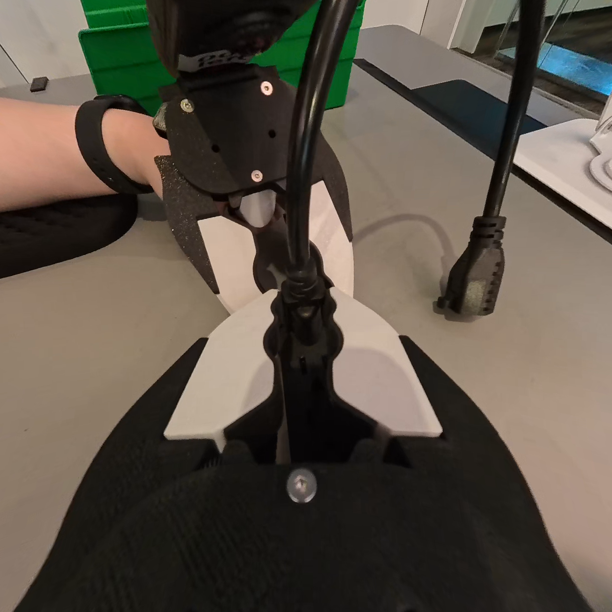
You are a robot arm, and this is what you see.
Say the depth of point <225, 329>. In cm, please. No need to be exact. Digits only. 10
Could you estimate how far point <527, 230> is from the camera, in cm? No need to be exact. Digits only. 23
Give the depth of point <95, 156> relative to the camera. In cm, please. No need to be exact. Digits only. 18
